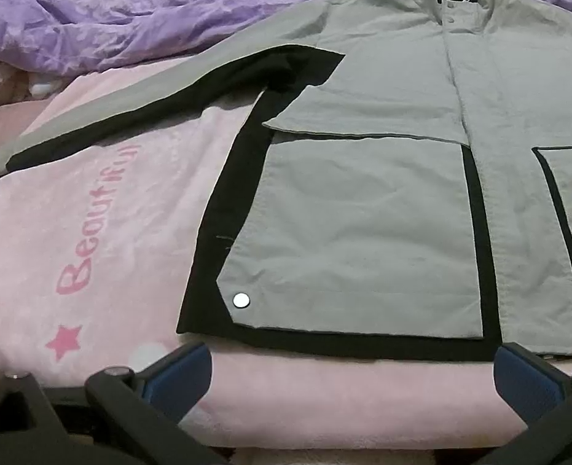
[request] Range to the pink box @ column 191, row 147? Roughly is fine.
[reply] not in view
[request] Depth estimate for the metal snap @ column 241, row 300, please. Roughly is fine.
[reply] 32 centimetres
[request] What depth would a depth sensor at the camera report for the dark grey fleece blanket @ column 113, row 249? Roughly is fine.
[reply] not in view
